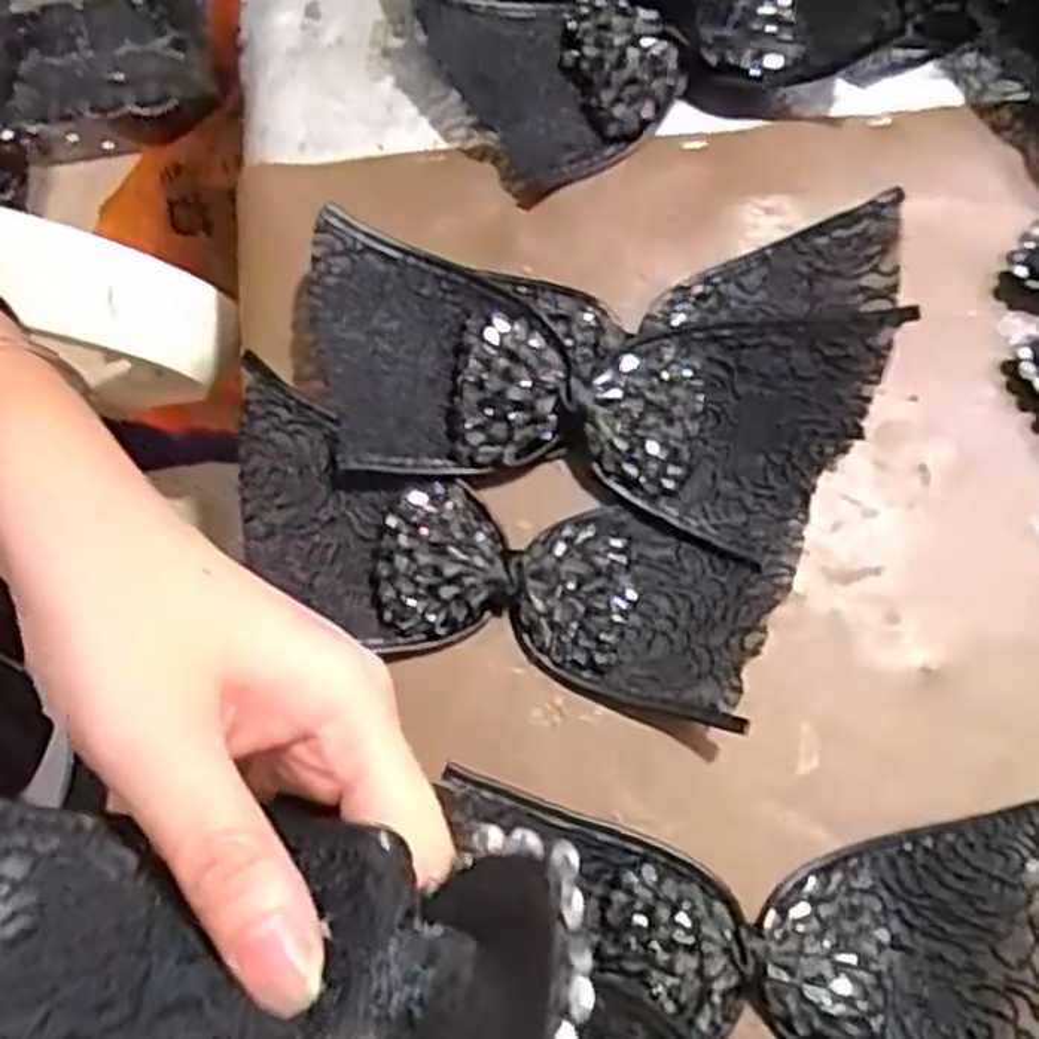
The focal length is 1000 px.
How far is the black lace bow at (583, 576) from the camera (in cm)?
35.2
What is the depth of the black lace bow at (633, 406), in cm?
37.3
